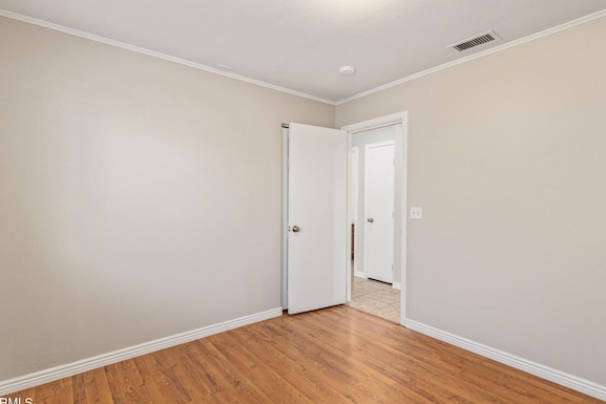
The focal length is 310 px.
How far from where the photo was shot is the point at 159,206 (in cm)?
262

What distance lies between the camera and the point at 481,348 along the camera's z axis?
2.64m

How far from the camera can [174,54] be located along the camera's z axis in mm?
2597

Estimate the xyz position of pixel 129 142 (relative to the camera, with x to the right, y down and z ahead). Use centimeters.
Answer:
(-141, -49, 246)

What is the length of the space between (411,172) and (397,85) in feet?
3.06

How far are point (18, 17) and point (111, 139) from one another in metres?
0.93

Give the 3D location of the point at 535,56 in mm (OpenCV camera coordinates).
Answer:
(1724, -1088, 2341)

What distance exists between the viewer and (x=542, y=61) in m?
2.31

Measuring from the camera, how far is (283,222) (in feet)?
11.5

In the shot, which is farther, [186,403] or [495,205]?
[495,205]

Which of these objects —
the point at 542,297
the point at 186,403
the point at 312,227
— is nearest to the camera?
the point at 186,403

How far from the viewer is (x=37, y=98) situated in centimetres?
208

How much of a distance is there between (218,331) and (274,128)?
217cm

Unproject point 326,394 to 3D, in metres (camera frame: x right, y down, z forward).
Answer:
(0.15, 1.29, 2.09)

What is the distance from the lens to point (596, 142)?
2.11 meters

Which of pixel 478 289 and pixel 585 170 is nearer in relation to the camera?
pixel 585 170

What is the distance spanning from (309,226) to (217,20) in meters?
2.22

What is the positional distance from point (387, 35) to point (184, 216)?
2.24 m

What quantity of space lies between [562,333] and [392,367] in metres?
1.21

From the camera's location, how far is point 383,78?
315 cm

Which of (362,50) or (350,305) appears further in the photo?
(350,305)

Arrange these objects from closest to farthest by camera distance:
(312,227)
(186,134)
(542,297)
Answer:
(542,297) → (186,134) → (312,227)

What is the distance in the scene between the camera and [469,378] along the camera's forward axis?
7.54ft
